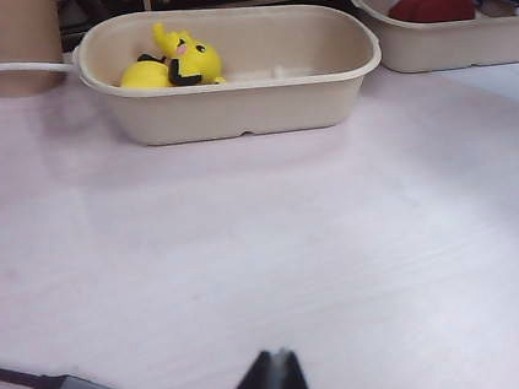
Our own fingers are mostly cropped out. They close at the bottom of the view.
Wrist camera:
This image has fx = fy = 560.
- Compute the distance along the gripper's forward axis from the finger tips to the dark-red-capped doll.
- 34.5 centimetres.
- From the wrist camera, does the dark-red-capped doll show up left or right of the gripper?
- Right.
